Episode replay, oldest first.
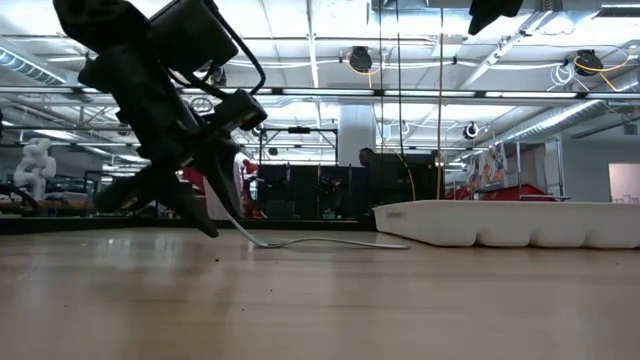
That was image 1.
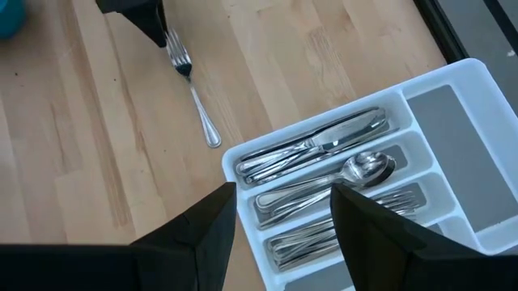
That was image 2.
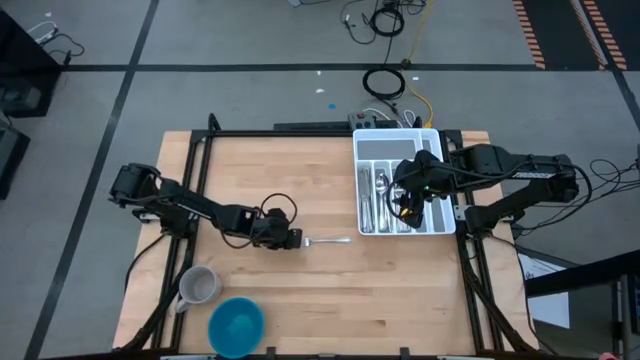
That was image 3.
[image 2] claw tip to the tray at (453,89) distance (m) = 0.421
